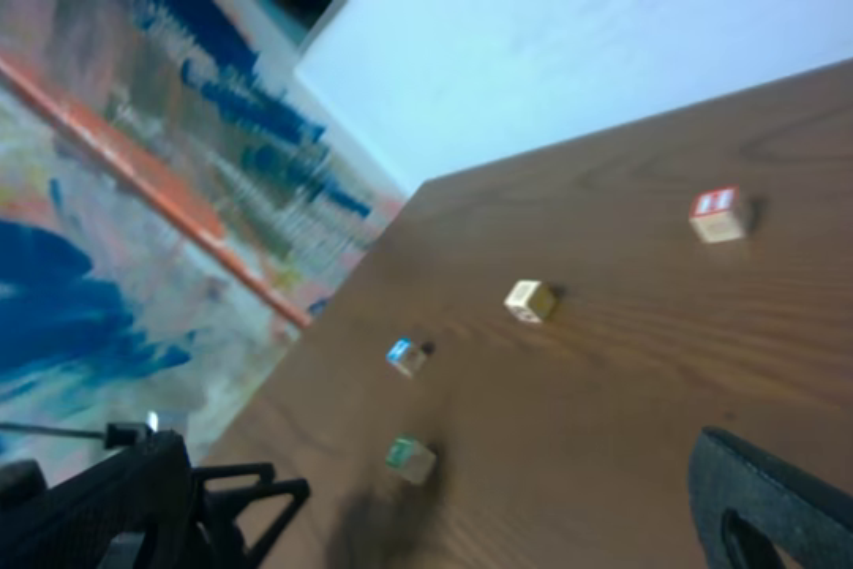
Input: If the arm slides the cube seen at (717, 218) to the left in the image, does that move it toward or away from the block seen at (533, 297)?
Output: toward
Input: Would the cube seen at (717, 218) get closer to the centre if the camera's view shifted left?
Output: no
